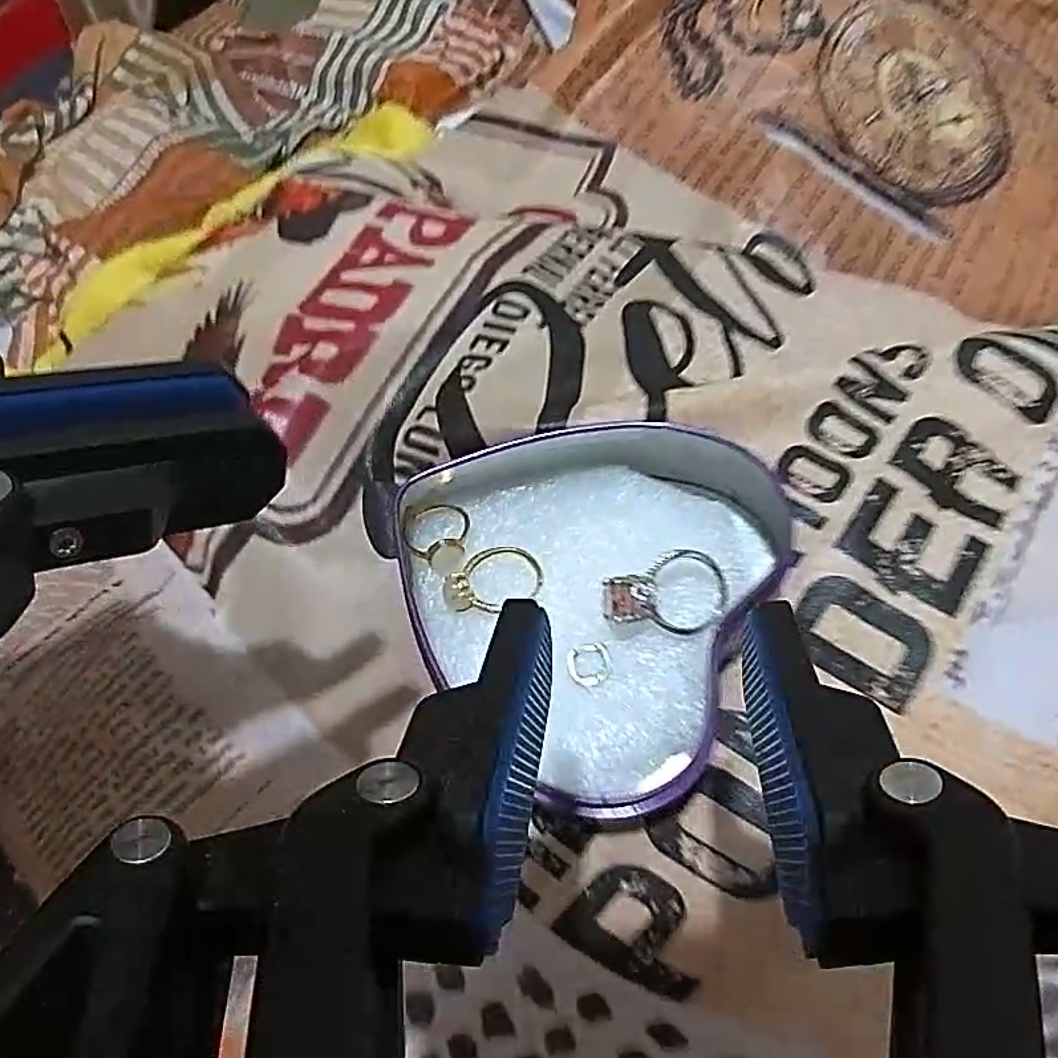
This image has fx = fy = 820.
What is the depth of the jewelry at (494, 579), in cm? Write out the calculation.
Actual size ~ 2.5 cm
Opposite edges: (450, 597), (539, 562)
Size in the image = sqrt((539 - 450)**2 + (597 - 562)**2) = 96 px
Distance from the camera = focal length * actual size / size in the image = 820 * 2.5 / 96 = 21.4 cm
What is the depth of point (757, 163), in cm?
41.2
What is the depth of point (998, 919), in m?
0.058
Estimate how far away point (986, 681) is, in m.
0.204
